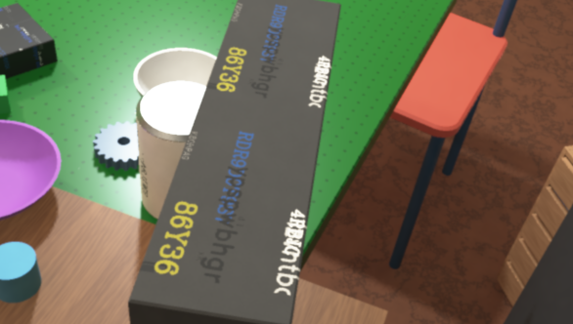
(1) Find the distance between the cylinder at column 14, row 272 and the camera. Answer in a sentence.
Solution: Its depth is about 0.538 m.
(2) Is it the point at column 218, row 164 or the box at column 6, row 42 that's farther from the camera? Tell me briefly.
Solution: The box at column 6, row 42.
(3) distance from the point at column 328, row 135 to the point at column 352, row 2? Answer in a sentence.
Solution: It's about 0.271 m.
